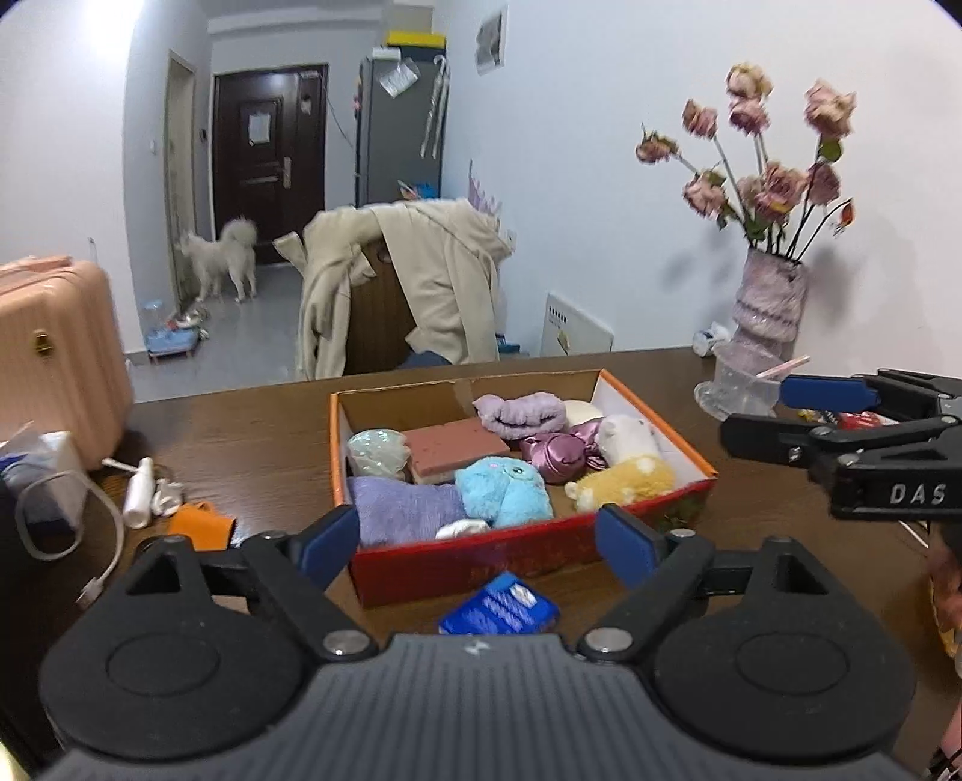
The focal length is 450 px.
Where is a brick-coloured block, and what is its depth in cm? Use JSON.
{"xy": [459, 448], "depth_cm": 44.4}
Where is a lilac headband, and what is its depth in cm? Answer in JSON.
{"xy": [523, 412], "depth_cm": 47.6}
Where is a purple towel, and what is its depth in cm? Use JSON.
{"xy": [403, 508], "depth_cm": 35.2}
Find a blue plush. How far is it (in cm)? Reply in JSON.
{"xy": [502, 490], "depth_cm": 38.9}
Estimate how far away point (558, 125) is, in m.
1.367
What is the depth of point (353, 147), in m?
3.782
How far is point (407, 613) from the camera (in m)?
0.313
